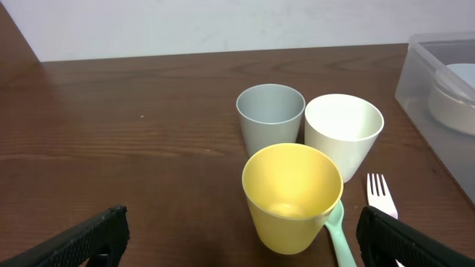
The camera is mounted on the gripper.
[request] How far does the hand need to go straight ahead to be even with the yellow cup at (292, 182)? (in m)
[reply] 0.12 m more.
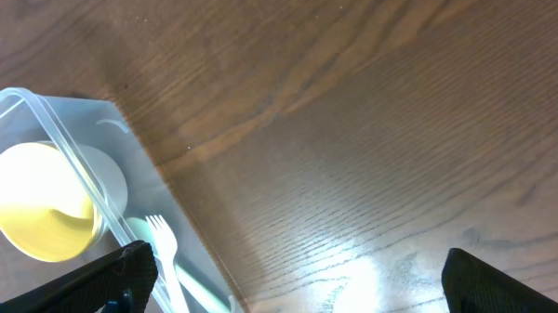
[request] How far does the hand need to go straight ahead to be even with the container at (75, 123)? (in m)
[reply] 0.22 m more.
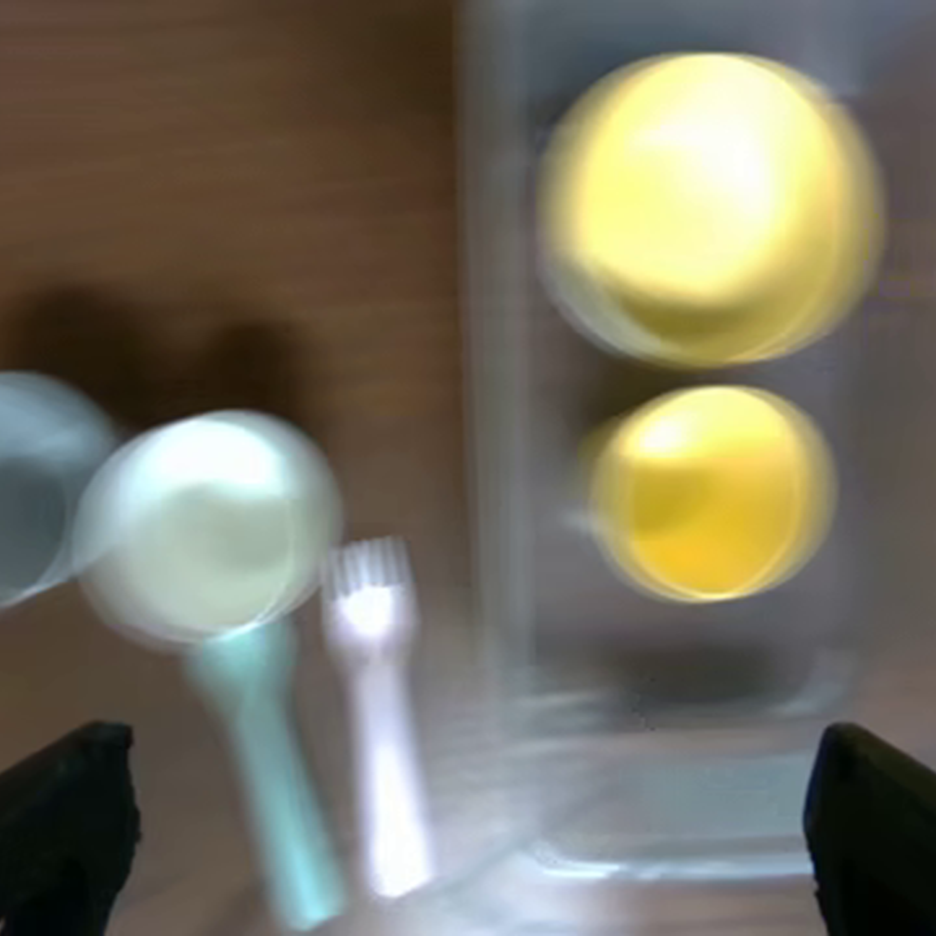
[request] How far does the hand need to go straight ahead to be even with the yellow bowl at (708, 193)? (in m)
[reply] 0.29 m more.
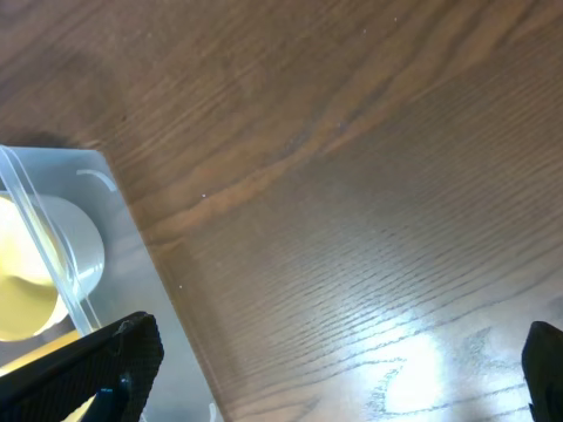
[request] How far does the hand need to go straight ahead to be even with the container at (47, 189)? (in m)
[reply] 0.16 m more.
